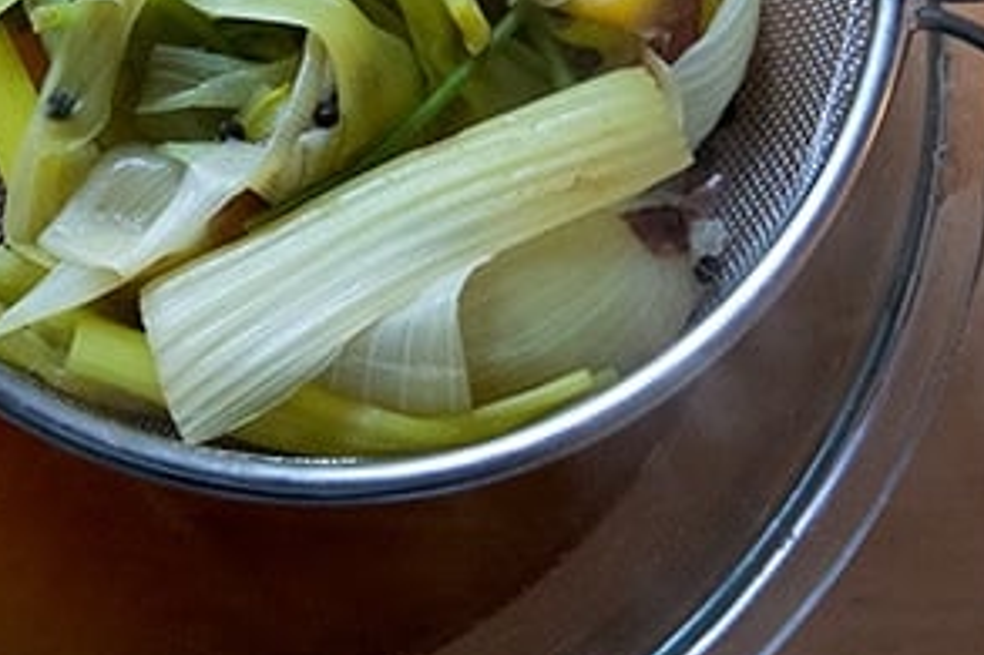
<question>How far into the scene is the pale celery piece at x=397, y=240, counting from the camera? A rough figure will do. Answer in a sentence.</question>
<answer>The estimated depth of the pale celery piece at x=397, y=240 from the camera is 50 cm.</answer>
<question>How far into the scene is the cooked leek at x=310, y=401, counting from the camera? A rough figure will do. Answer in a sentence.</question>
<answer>The estimated depth of the cooked leek at x=310, y=401 from the camera is 52 cm.</answer>
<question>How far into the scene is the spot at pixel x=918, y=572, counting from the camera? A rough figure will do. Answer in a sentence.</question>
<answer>The estimated depth of the spot at pixel x=918, y=572 from the camera is 57 cm.</answer>
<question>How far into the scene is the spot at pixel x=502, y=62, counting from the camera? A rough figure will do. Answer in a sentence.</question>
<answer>The estimated depth of the spot at pixel x=502, y=62 from the camera is 53 cm.</answer>
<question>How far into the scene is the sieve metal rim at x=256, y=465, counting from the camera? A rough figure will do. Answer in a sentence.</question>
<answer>The estimated depth of the sieve metal rim at x=256, y=465 from the camera is 52 cm.</answer>
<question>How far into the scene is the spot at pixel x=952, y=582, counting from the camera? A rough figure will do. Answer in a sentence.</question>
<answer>The estimated depth of the spot at pixel x=952, y=582 from the camera is 57 cm.</answer>
